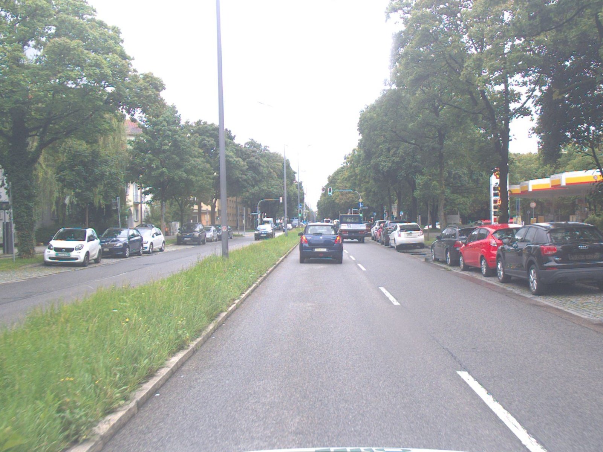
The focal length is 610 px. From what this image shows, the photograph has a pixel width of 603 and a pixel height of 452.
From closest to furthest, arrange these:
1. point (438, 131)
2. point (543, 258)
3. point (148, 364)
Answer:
point (148, 364) → point (543, 258) → point (438, 131)

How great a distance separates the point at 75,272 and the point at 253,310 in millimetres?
13374

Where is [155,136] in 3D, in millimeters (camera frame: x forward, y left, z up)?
(48981, 11586, 6799)

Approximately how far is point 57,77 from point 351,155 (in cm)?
4608

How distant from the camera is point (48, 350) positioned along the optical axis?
468cm

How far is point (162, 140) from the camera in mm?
48351

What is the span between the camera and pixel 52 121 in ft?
85.9

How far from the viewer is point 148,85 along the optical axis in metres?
27.4

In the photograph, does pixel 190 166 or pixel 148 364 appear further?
pixel 190 166

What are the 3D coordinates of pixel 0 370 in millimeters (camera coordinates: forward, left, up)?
(4369, 2102, -966)

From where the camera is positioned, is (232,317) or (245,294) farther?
(245,294)

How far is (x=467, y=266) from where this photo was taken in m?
19.9

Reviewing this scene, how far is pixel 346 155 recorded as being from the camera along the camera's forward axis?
239 feet

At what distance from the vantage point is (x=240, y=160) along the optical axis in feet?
212

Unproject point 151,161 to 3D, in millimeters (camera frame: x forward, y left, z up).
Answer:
(48233, 11742, 4832)

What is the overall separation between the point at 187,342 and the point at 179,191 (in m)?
46.9

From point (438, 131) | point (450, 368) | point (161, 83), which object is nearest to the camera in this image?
point (450, 368)

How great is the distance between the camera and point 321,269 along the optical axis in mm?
19947

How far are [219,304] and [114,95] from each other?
2089 centimetres

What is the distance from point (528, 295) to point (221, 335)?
24.8 feet

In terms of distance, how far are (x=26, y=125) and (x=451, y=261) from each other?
19.2 meters

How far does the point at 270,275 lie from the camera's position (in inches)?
697

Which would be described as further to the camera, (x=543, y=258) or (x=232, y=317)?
(x=543, y=258)
